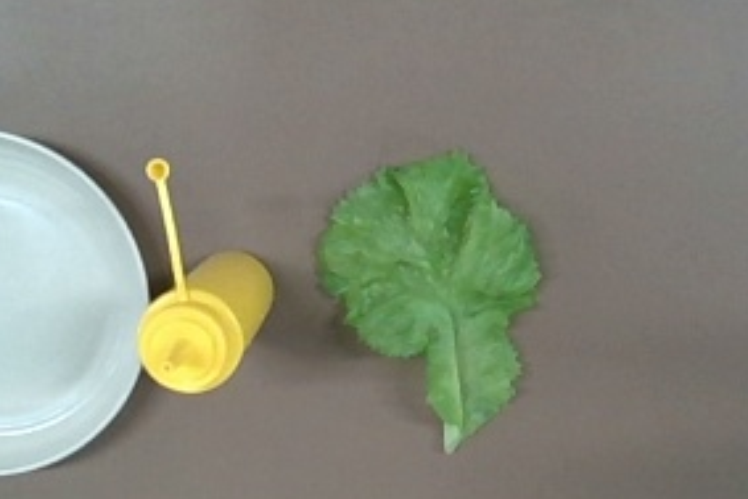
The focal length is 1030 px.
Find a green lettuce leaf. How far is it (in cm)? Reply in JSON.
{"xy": [432, 270], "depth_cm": 57.2}
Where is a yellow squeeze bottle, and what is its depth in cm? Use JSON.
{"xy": [202, 323], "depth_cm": 44.2}
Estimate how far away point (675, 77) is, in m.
0.573
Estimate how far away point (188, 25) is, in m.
0.569
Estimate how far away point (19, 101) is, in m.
0.575
